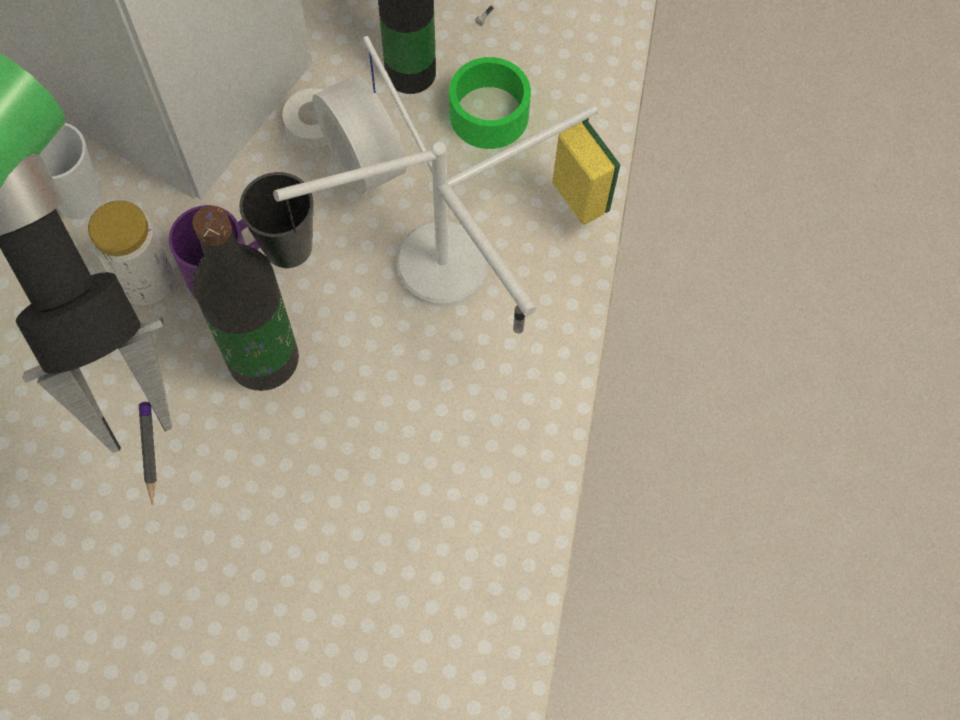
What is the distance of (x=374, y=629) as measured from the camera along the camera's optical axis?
123.8cm

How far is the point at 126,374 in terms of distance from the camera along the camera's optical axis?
133.6 centimetres

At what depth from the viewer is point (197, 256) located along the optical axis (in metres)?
1.38

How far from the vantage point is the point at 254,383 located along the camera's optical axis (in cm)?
131.1

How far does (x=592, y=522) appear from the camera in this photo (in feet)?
6.93

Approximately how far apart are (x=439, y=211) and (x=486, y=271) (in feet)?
0.43

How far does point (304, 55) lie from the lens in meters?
1.46

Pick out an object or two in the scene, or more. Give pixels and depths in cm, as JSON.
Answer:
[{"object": "cup", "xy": [76, 180], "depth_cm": 132.7}]

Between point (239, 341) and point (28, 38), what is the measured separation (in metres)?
0.40

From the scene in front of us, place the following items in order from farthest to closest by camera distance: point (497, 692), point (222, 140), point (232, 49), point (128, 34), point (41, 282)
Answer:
point (222, 140)
point (232, 49)
point (497, 692)
point (128, 34)
point (41, 282)

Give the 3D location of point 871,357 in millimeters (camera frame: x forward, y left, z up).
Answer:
(2232, -689, 4)

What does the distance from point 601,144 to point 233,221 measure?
385 millimetres

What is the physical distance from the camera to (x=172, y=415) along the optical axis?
1319mm

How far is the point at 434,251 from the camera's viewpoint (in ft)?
4.53

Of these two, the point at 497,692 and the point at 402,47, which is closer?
the point at 497,692

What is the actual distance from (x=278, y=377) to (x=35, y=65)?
1.390 feet

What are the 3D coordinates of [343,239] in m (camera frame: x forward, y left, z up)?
(1.399, 0.151, 0.133)

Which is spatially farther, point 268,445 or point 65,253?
point 268,445
